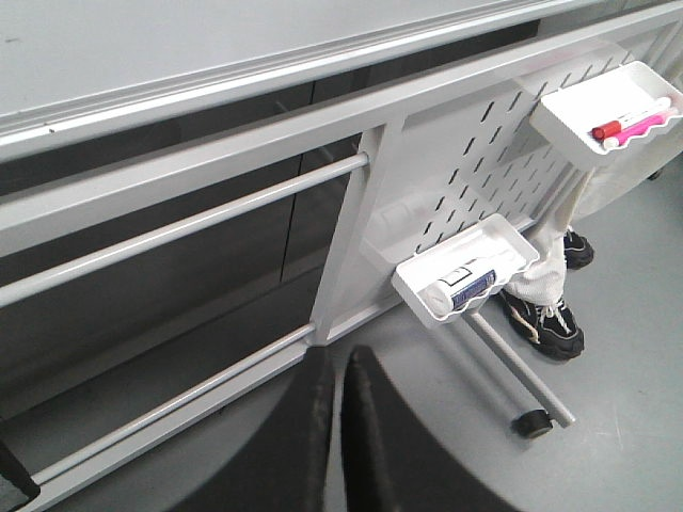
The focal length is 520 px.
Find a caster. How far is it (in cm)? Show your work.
Position in the image: (530, 424)
Opposite edges: (516, 433), (549, 416)
Size in the image = √((549 − 516)² + (433 − 416)²) = 37 px
Actual size ≈ 7.7 cm
Depth = focal length × actual size / size in the image = 520 × 7.7 / 37 = 108.2 cm
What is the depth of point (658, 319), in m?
1.35
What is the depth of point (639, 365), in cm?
124.8
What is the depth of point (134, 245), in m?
0.30
